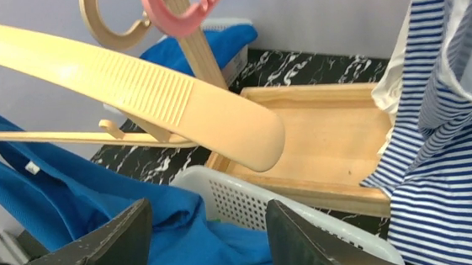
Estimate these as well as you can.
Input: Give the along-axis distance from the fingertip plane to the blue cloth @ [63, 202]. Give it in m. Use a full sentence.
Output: Along where the gripper points, the separation between its tips and the blue cloth @ [63, 202] is 0.114 m.
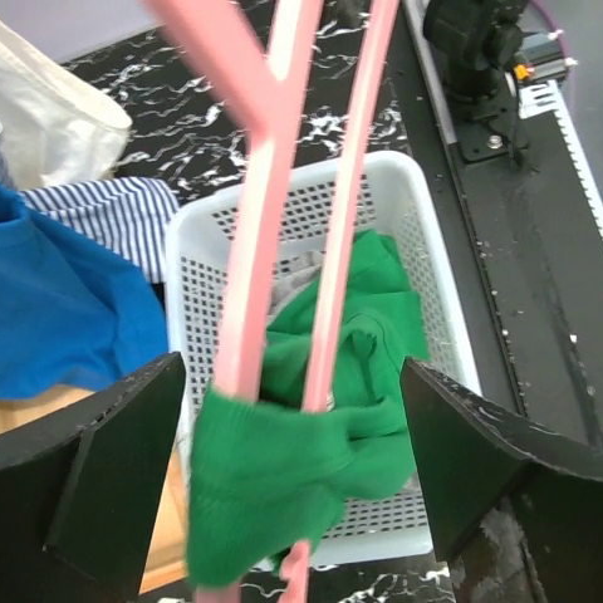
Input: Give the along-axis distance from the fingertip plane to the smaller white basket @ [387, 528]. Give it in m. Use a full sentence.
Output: Along where the gripper points, the separation between its tips and the smaller white basket @ [387, 528] is 0.040 m.
